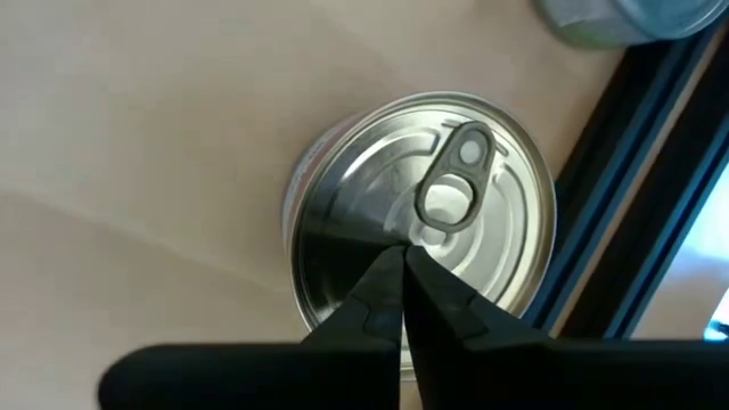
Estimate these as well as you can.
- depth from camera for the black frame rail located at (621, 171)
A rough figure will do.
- 6 inches
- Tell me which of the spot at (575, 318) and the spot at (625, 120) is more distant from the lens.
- the spot at (575, 318)
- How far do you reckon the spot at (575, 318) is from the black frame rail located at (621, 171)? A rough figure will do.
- 3 inches
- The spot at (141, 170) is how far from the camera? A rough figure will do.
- 4 inches
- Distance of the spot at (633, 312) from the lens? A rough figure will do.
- 7 inches
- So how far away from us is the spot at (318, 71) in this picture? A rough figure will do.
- 5 inches
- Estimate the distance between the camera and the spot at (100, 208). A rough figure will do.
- 4 inches
